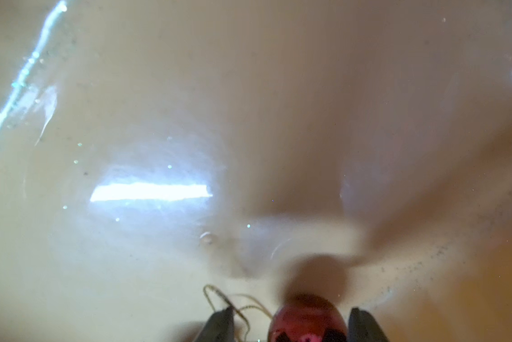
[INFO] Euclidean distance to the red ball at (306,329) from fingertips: 0.7 cm
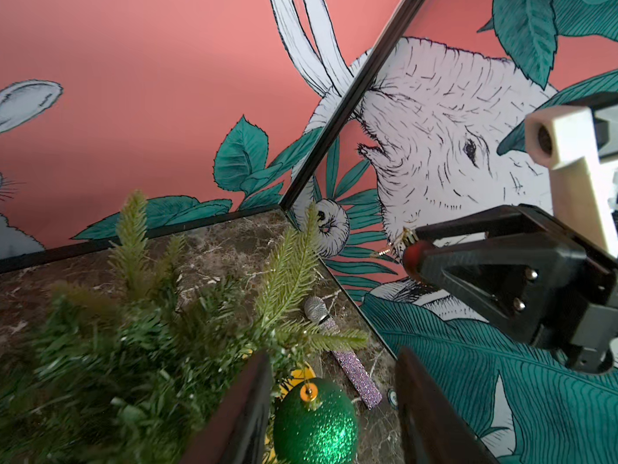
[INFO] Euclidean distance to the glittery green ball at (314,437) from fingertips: 12.3 cm
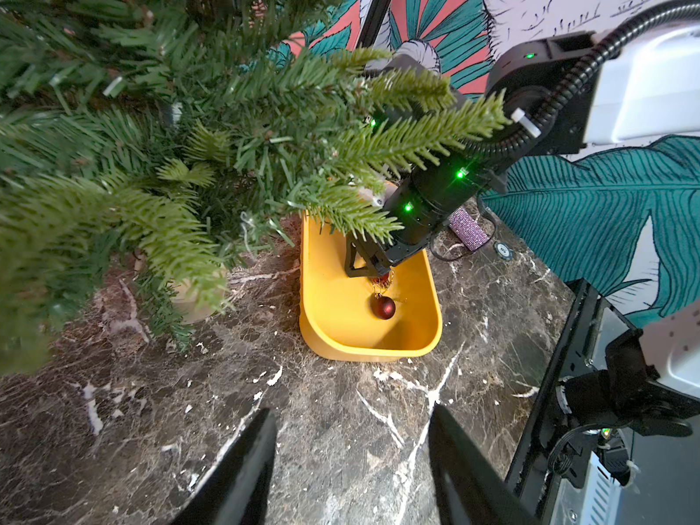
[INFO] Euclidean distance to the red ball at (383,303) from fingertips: 28.0 cm
